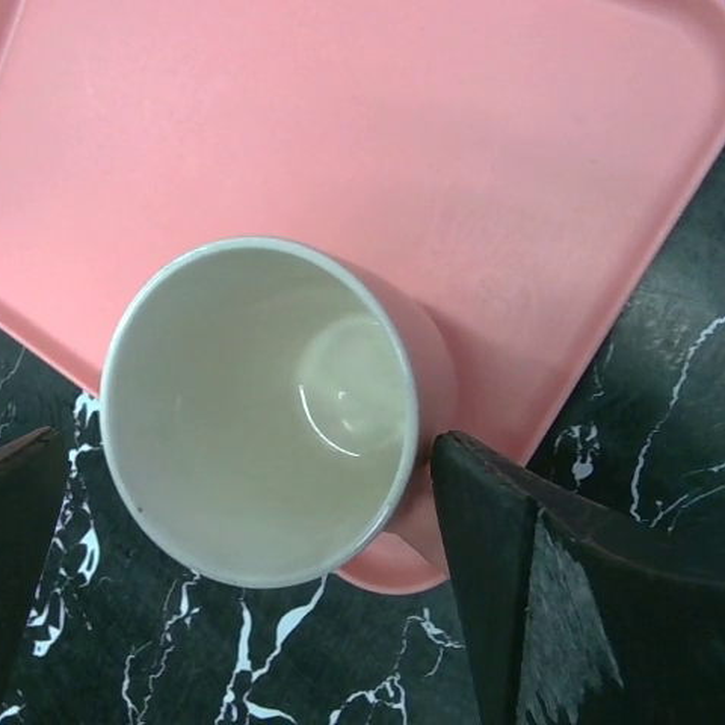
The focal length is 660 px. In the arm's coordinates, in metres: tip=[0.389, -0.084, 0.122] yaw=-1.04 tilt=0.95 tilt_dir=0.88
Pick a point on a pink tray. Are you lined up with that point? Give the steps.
Pink tray: pixel (546, 151)
Going straight down, the gripper lands at: (357, 421)
Offset right in the picture ≈ 0.059 m
Offset up in the picture ≈ 0.089 m
Picture right, in the arm's axes = (cos(yaw), sin(yaw)) = (cos(-1.04), sin(-1.04)) = (0.506, -0.862)
Picture up, in the arm's axes = (-sin(yaw), cos(yaw)) = (0.862, 0.506)
Move = offset right × picture right + offset up × picture up = 0.059 × (0.506, -0.862) + 0.089 × (0.862, 0.506) = (0.107, -0.006) m
New position = tip + move = (0.389, -0.084) + (0.107, -0.006) = (0.496, -0.090) m
Distance to move = √(0.107² + (-0.006)²) = 0.107 m
Lined up (within 0.02 m)? 0.107 ≥ 0.02, so no
